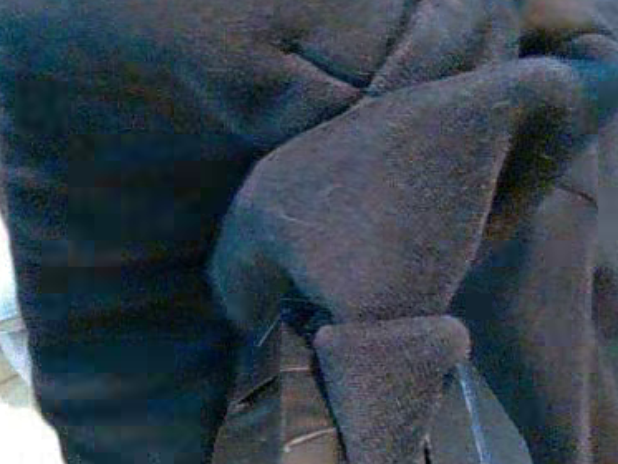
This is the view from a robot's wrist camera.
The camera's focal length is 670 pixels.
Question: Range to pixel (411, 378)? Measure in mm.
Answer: Roughly 70 mm from the viewpoint.

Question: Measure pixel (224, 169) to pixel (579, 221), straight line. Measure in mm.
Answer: That's roughly 62 mm.

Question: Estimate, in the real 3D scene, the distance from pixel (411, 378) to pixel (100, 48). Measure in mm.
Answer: Looks like 60 mm.

